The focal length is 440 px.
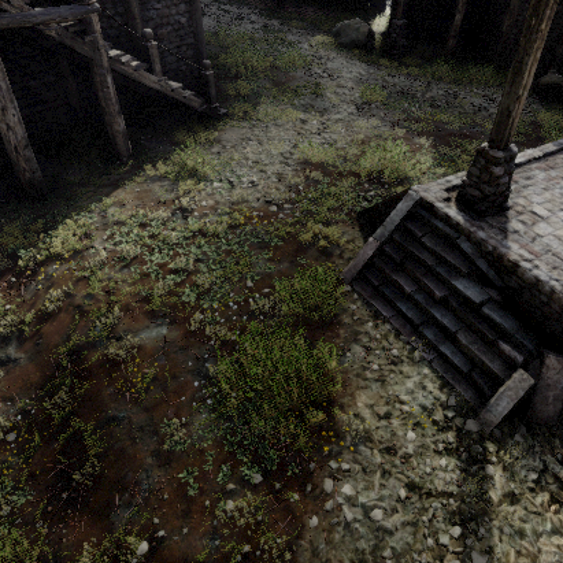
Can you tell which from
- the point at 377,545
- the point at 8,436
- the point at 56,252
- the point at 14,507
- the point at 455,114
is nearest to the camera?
the point at 377,545

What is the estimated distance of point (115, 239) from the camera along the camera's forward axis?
997cm

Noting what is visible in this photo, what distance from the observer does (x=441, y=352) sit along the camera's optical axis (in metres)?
7.26

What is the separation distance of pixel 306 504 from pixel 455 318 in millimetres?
3767

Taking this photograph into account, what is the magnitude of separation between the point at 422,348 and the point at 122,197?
788 centimetres

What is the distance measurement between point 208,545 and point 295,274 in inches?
181

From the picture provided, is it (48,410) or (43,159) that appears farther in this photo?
(43,159)

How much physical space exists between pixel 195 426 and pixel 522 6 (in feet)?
69.4

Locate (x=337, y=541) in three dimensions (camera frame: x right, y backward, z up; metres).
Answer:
(0.72, -5.57, -3.11)

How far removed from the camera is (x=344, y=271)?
8859 mm

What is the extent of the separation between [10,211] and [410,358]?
9.32 metres

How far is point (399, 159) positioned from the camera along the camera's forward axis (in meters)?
11.8

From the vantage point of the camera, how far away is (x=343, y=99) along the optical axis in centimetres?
1600

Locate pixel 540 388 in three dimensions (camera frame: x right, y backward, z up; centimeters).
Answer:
(393, -633, -161)

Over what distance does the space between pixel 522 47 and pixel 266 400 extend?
21.6 feet

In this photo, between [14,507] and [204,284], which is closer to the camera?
[14,507]

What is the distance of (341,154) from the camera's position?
41.8ft

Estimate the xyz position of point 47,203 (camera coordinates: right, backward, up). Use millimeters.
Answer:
(-5328, -10879, 1875)

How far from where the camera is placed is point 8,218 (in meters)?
10.6

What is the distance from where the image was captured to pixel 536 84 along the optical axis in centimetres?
1661

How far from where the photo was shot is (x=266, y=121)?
14.3 meters

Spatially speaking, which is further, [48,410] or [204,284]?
[204,284]

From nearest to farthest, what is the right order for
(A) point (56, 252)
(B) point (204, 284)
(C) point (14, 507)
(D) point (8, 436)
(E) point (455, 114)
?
(C) point (14, 507), (D) point (8, 436), (B) point (204, 284), (A) point (56, 252), (E) point (455, 114)
